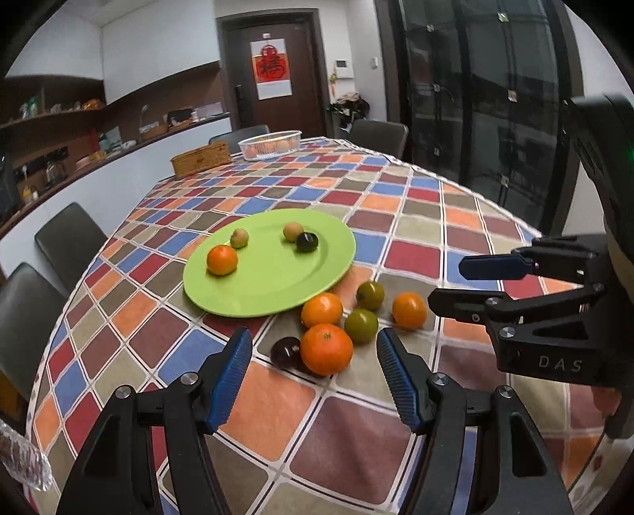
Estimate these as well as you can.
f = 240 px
> Compare the depth of the point at (x=154, y=123) and the point at (x=231, y=282). Which is farther?
Comparing the point at (x=231, y=282) and the point at (x=154, y=123), the more distant object is the point at (x=154, y=123).
> Relative to the camera, is the point at (x=372, y=454) nearer than the point at (x=388, y=351)? True or false?
false
> 9 centimetres: is the point at (x=451, y=316) farther than that from the camera? True or false?
true
> How far into the scene is the point at (x=397, y=207), counting from the camera? [cm]
The point at (x=397, y=207) lies at roughly 40.3 centimetres from the camera.
